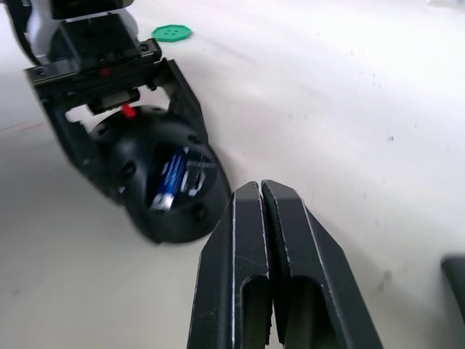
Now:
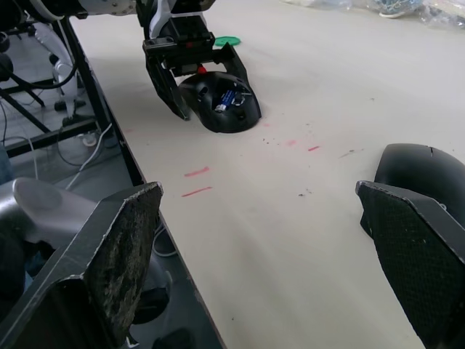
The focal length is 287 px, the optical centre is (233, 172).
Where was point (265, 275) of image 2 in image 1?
out of view
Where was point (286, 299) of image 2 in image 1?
out of view
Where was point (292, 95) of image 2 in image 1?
[280, 137]
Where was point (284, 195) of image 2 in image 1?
out of view
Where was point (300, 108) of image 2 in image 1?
[296, 167]
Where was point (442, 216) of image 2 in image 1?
on the gripper
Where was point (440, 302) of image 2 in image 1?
on the gripper
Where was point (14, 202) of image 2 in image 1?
out of view
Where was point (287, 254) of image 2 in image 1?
out of view
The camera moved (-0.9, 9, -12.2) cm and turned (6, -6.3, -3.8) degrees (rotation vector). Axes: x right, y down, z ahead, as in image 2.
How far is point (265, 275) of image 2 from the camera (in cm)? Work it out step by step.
In image 1: out of view, so can't triangulate
Estimated depth ≈ 15.9 cm
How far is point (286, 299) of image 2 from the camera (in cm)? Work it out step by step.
In image 1: out of view, so can't triangulate
Estimated depth ≈ 14.7 cm
